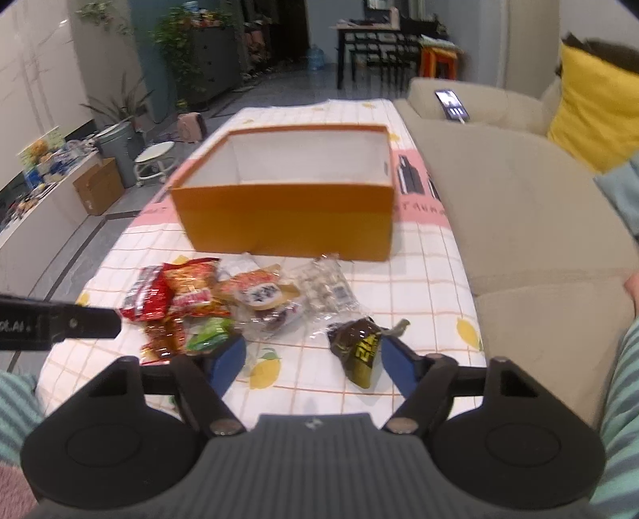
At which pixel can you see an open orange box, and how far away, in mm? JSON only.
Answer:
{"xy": [287, 215], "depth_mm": 361}

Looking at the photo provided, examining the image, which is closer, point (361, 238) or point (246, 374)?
point (246, 374)

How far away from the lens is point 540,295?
0.337 metres

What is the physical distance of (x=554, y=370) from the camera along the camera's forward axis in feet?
0.837

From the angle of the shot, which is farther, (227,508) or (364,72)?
(364,72)

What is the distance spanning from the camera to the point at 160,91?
7.570ft

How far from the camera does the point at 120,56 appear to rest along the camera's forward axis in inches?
63.84

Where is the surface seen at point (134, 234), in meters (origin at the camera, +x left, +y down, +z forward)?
(0.353, -0.050, 0.495)

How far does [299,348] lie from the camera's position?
1.020 feet

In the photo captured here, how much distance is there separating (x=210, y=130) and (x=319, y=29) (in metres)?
3.249

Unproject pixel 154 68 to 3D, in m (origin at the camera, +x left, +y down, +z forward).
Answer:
(1.554, -1.827, 2.105)

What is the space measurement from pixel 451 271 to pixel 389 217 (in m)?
0.120

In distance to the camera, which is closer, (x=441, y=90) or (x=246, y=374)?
(x=246, y=374)

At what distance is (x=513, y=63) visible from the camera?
5.553 ft

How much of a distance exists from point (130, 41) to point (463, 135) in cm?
270.1

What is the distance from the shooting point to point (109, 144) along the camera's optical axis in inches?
54.28

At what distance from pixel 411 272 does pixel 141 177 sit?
70.04 inches

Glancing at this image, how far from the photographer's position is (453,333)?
0.303 meters
